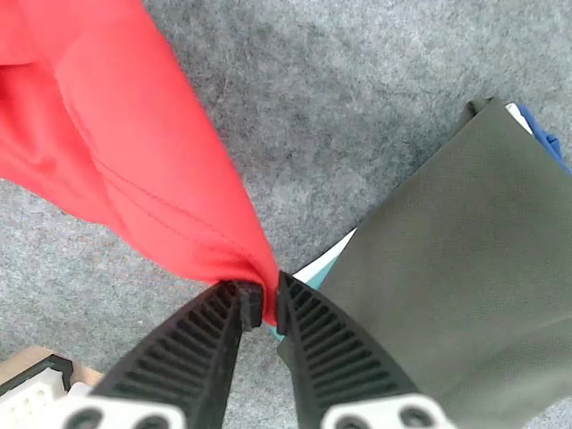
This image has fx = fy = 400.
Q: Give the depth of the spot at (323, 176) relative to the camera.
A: That's 245 mm.
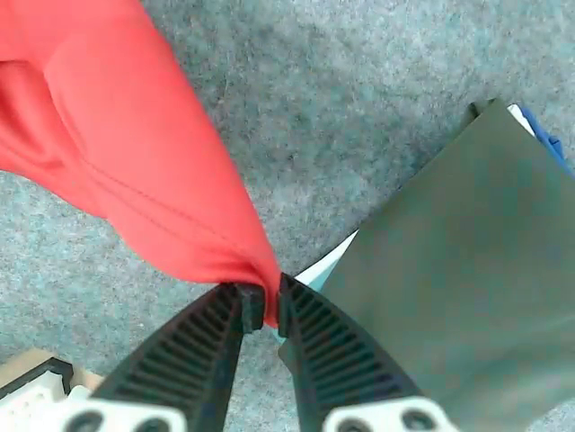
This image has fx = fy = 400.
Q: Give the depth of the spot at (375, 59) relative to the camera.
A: That's 229 mm.
